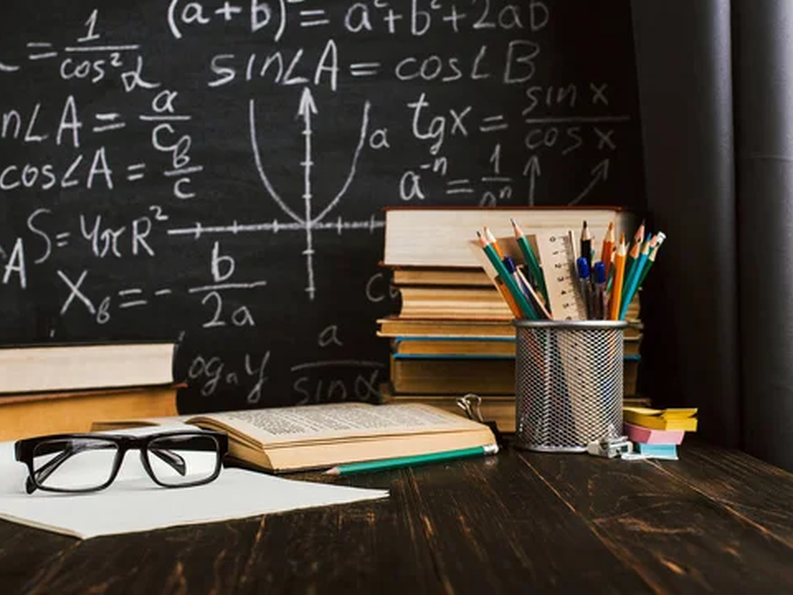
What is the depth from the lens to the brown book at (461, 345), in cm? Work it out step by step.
Edge pixels: (392, 348), (515, 347)
Physical size parallel to the image plane ≈ 15.3 cm
Size in the image = √((515 − 392)² + (348 − 347)²) = 123 px
Focal length ≈ 1060 px
Distance from the camera = focal length × physical size / size in the image = 1060 × 15.3 / 123 = 131.9 cm
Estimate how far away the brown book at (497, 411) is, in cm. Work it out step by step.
Edge pixels: (379, 389), (648, 404)
Physical size parallel to the image plane ≈ 33.5 cm
Size in the image = √((648 − 379)² + (404 − 389)²) = 269 px
Distance from the camera = focal length × physical size / size in the image = 1060 × 33.5 / 269 = 132.0 cm
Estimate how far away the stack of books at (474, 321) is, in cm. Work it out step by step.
Edge pixels: (376, 322), (642, 322)
Physical size parallel to the image plane ≈ 33.5 cm
Size in the image = 642 − 376 = 266 px
Distance from the camera = focal length × physical size / size in the image = 1060 × 33.5 / 266 = 133.5 cm
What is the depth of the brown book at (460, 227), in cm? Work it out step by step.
Edge pixels: (384, 230), (624, 229)
Physical size parallel to the image plane ≈ 31.1 cm
Size in the image = √((624 − 384)² + (230 − 229)²) = 240 px
Distance from the camera = focal length × physical size / size in the image = 1060 × 31.1 / 240 = 137.4 cm
